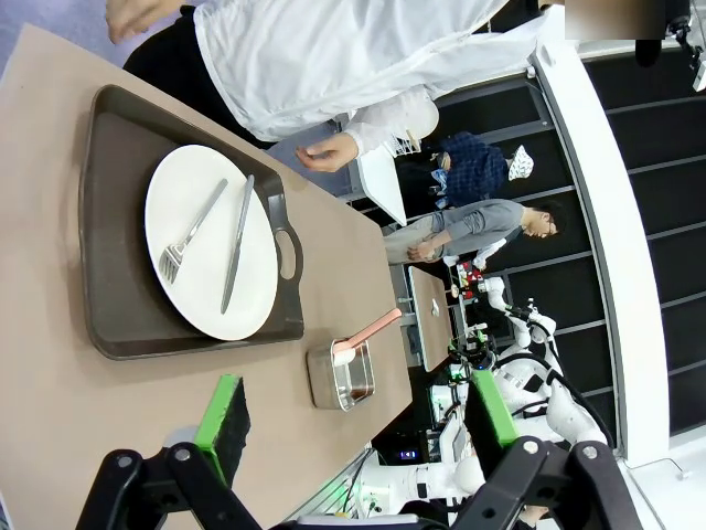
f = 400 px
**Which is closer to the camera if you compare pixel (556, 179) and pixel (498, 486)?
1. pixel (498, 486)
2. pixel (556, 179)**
1

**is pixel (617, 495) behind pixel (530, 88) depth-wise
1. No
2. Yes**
1

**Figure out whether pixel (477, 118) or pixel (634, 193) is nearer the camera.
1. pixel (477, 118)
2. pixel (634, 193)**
2

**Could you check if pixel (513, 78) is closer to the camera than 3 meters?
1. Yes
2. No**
2

